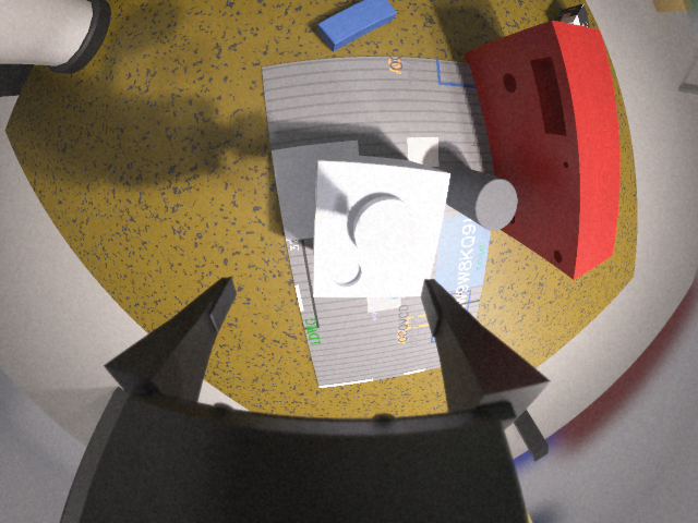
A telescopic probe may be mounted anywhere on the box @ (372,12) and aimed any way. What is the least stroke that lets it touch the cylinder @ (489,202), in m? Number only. 0.143
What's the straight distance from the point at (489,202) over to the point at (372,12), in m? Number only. 0.173
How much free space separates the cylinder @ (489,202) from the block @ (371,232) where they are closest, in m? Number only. 0.033
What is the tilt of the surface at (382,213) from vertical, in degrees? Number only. 90
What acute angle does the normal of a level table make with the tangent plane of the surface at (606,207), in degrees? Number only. 90
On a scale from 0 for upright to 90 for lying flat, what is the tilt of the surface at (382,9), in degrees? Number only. 90
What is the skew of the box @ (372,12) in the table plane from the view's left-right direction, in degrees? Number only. 35
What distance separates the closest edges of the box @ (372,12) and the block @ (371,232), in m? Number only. 0.089
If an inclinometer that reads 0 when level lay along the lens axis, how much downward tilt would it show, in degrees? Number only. 63
